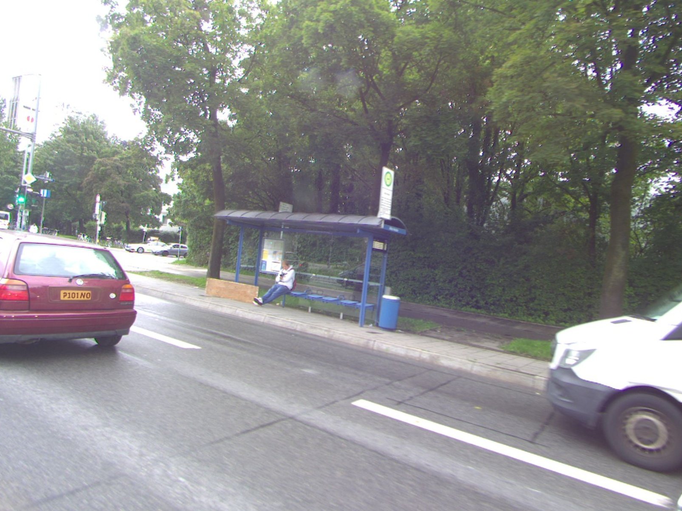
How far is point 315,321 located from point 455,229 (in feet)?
34.2

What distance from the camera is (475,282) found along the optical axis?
16283mm

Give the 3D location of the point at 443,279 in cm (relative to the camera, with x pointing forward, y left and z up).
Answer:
(1688, -420, -96)

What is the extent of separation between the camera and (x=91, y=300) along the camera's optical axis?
5074 millimetres

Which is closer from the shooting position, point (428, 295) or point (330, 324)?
point (330, 324)

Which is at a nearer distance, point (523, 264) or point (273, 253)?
point (273, 253)

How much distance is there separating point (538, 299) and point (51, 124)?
295ft

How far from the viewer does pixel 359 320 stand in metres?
11.8

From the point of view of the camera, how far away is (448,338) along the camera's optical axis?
10.4 m

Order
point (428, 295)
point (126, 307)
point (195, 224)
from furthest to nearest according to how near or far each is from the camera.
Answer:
1. point (195, 224)
2. point (428, 295)
3. point (126, 307)

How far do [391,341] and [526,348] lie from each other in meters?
3.53

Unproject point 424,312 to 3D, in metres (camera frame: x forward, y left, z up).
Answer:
(14.43, -2.94, -1.93)

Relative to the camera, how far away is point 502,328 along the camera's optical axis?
12.6 meters

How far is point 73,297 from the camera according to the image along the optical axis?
4912mm

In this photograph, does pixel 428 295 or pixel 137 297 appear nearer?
pixel 137 297

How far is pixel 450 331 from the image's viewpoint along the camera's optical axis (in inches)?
450

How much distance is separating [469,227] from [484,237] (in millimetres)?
2050

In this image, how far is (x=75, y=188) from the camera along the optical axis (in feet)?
182

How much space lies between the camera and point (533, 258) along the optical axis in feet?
49.2

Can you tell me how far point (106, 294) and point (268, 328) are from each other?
4317mm

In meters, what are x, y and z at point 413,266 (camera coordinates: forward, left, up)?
(17.75, -3.12, -0.45)

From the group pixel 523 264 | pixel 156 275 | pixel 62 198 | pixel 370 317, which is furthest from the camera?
pixel 62 198

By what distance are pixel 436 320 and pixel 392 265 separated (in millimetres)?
5595
